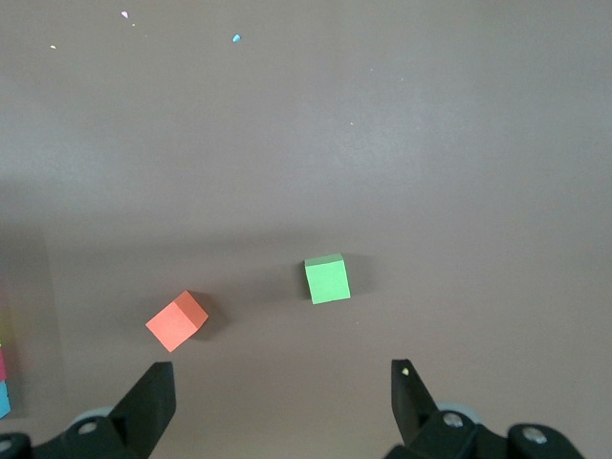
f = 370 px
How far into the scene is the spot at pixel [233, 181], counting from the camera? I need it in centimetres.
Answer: It's 59.9cm away.
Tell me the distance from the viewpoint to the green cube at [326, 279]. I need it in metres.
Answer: About 0.558m from the camera.
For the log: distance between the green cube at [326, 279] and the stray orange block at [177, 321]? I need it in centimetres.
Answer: Just about 24.0cm.
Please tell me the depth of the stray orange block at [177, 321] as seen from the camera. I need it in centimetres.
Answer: The depth is 57.0cm.
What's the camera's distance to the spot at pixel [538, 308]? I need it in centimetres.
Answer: Its depth is about 61.7cm.
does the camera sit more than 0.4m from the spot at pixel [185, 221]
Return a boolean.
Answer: true
